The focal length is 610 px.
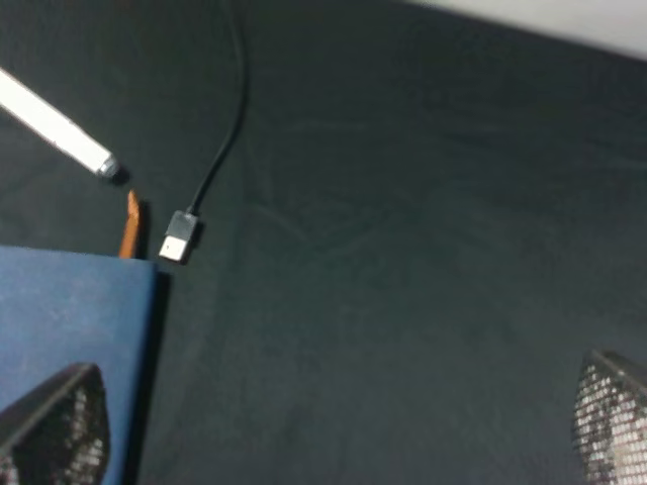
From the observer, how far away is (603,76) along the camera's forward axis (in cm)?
43.3

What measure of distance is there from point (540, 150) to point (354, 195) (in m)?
0.131

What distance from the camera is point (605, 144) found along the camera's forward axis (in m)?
0.410

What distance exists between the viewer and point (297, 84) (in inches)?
15.90

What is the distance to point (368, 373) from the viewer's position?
337 millimetres

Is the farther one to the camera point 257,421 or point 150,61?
point 150,61

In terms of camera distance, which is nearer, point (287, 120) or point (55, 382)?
point (55, 382)

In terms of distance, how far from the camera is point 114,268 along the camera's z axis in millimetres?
326

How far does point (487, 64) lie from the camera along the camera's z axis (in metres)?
0.427

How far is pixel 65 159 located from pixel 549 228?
11.74 inches

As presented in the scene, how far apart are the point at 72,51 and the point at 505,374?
0.334 metres

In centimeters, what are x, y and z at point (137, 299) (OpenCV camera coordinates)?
(-9.5, 2.8, 31.9)

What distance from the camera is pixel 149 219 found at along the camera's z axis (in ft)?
1.172

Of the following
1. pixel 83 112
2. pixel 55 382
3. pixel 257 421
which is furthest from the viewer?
pixel 83 112

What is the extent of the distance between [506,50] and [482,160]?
0.094 metres

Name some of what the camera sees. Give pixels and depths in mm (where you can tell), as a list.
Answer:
- blue hardcover notebook (71, 314): 311 mm
- orange ribbon bookmark (129, 225): 351 mm
- thin black cable (241, 102)
- slim white pen (51, 125): 365 mm
- black cloth-covered desk (425, 232): 373 mm

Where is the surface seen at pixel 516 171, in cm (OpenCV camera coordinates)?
(12.6, -4.9, 39.6)

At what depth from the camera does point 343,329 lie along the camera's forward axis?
344 millimetres
